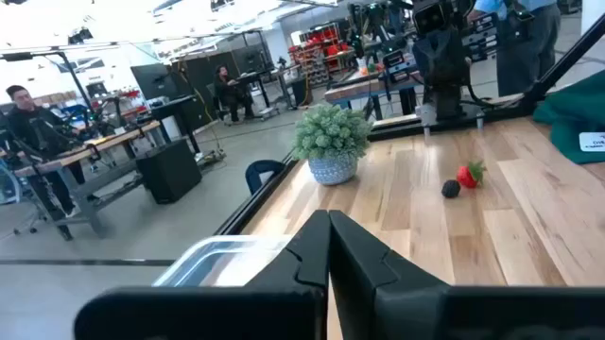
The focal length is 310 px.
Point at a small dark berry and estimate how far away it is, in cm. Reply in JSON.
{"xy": [450, 190], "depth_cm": 42.8}
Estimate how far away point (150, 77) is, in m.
4.38
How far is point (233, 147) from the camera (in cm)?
517.6
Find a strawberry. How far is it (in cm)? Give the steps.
Position in the image: (469, 176)
Edge pixels: (471, 162), (471, 187)
Size in pixels = 187 − 162 = 25 px
True size ≈ 3.5 cm
Depth = focal length × true size / size in pixels = 310 × 3.5 / 25 = 43.4 cm
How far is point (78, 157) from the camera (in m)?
2.97
